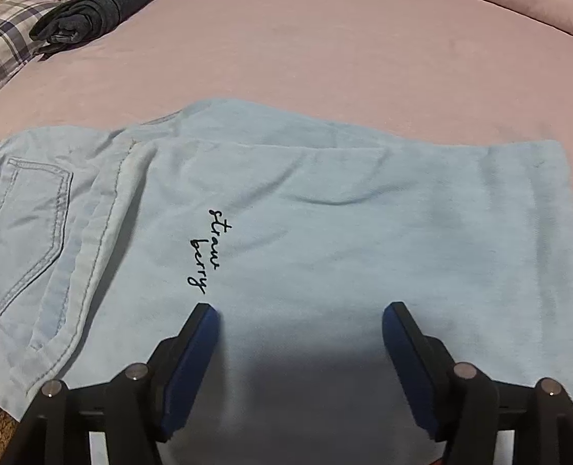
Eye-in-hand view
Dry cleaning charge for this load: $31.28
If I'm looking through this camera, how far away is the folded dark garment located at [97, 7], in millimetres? Maybe 348mm.
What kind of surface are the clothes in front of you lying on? A soft pink surface, like a bed
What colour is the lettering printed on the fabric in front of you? Black
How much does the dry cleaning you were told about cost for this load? $31.28
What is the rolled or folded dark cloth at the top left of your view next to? It is next to a plaid cloth.
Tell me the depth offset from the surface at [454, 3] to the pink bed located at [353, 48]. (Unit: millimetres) Depth difference is -81mm.
